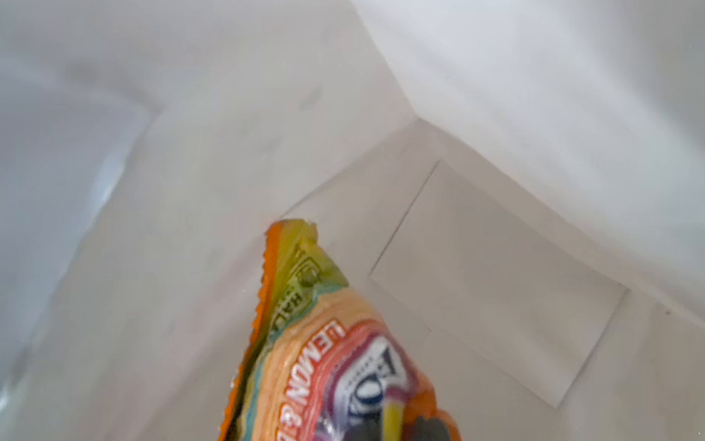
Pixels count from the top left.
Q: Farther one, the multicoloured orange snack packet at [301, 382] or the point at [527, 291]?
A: The point at [527, 291]
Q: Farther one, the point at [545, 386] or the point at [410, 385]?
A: The point at [545, 386]
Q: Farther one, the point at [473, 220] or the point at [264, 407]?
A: The point at [473, 220]
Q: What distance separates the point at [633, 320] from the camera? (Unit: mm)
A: 244 millimeters
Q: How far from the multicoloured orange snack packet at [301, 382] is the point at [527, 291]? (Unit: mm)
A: 178 millimeters
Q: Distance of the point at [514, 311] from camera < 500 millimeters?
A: Yes
